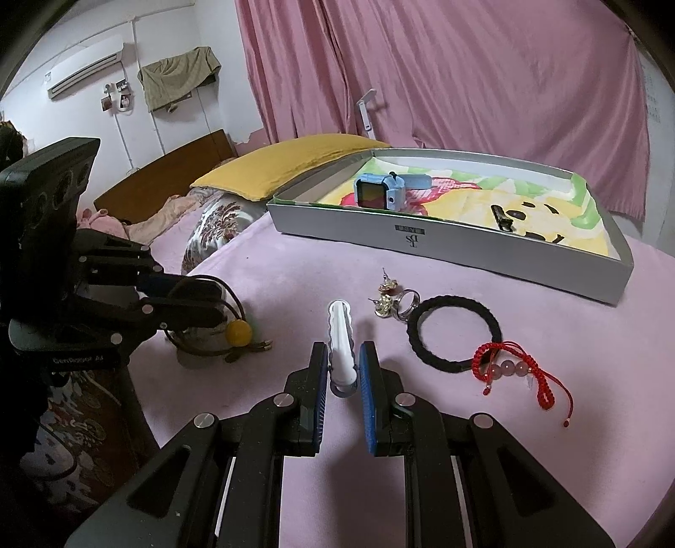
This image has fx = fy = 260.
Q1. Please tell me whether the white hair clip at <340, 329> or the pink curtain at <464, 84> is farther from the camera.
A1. The pink curtain

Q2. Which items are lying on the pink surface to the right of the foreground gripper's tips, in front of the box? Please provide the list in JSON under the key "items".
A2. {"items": ["ornate earrings", "silver ring", "black braided band", "red cord bracelet with beads"]}

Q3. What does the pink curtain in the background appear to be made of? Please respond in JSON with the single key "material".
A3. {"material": "fabric"}

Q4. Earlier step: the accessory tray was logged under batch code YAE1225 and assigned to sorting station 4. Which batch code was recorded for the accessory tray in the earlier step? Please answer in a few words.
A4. Batch code YAE1225

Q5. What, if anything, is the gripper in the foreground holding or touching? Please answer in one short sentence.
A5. The gripper appears to be holding a slender silver-white object between the tips of its jaws.

